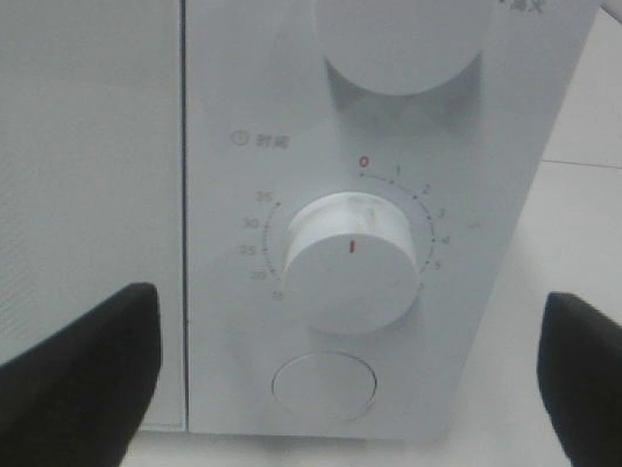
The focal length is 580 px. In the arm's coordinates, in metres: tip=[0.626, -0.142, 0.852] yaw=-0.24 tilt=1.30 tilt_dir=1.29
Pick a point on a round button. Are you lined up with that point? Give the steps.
Round button: at (324, 388)
Spot straight below the gripper: below the image
Error right in the image ~ 0.001 m
Error up in the image ~ 0.035 m
Image right, in the arm's axes = (cos(yaw), sin(yaw)) = (cos(-0.24), sin(-0.24)) = (0.971, -0.238)
Image up, in the arm's axes = (-sin(yaw), cos(yaw)) = (0.238, 0.971)
Move = error right * image right + error up * image up = 0.001 * (0.971, -0.238) + 0.035 * (0.238, 0.971) = (0.009, 0.034) m
New position = tip + move = (0.626, -0.142) + (0.009, 0.034) = (0.635, -0.108) m
Length of the move = sqrt(0.009**2 + 0.034**2) = 0.035 m
Lined up (within 0.02 m)? 0.035 >= 0.02, so no
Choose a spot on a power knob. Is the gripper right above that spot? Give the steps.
Power knob: at (403, 0)
Spot straight below the gripper: below the image
Error right in the image ~ 0.000 m
Error up in the image ~ 0.034 m
Image right, in the arm's axes = (cos(yaw), sin(yaw)) = (cos(-0.24), sin(-0.24)) = (0.971, -0.238)
Image up, in the arm's axes = (-sin(yaw), cos(yaw)) = (0.238, 0.971)
Move = error right * image right + error up * image up = 0.000 * (0.971, -0.238) + 0.034 * (0.238, 0.971) = (0.008, 0.033) m
New position = tip + move = (0.626, -0.142) + (0.008, 0.033) = (0.634, -0.109) m
Length of the move = sqrt(0.008**2 + 0.033**2) = 0.034 m
Lined up (within 0.02 m)? 0.034 >= 0.02, so no
